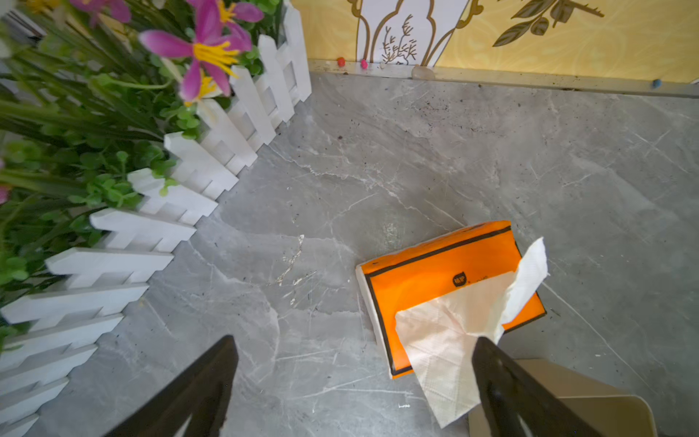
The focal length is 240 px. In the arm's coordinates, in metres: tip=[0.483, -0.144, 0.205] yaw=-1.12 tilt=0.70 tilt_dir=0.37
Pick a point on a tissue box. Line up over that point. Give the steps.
Tissue box: pixel (401, 279)
Where the gripper would land: (339, 298)
Offset right in the picture ≈ 0.053 m
Offset up in the picture ≈ 0.022 m
Picture right, in the arm's axes = (cos(yaw), sin(yaw)) = (cos(-1.12), sin(-1.12)) = (0.436, -0.900)
Picture up, in the arm's axes = (-sin(yaw), cos(yaw)) = (0.900, 0.436)
Move = offset right × picture right + offset up × picture up = 0.053 × (0.436, -0.900) + 0.022 × (0.900, 0.436) = (0.043, -0.038) m
Goal = tip + move = (0.483, -0.144) + (0.043, -0.038) = (0.526, -0.182) m
Length of the move = √(0.043² + (-0.038)²) = 0.057 m
Already lined up (within 0.02 m)? 0.057 ≥ 0.02, so no
